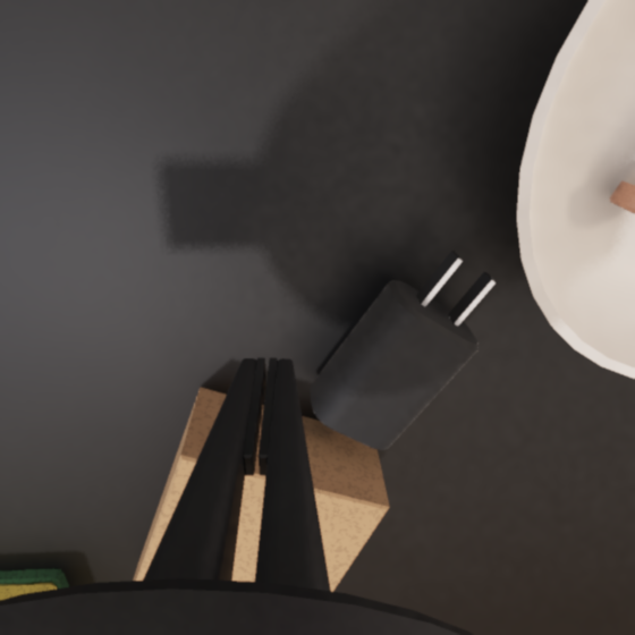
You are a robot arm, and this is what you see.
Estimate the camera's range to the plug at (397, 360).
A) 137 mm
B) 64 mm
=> A
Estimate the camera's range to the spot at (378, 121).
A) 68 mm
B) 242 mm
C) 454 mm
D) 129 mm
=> D
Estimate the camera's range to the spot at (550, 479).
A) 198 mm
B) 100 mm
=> A
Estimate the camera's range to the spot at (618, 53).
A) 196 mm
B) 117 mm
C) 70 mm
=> B
